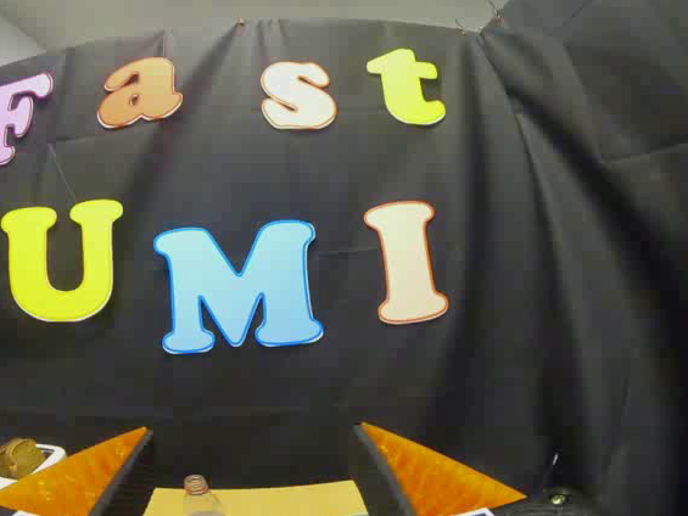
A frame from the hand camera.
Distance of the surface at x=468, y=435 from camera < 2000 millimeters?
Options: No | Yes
Yes
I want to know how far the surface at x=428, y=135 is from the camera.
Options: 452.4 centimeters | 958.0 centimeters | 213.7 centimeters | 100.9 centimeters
100.9 centimeters
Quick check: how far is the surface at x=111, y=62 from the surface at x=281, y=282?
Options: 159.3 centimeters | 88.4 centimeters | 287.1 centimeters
88.4 centimeters
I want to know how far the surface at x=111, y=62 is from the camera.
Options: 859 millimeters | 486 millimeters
859 millimeters
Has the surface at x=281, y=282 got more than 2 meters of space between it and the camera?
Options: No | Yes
No
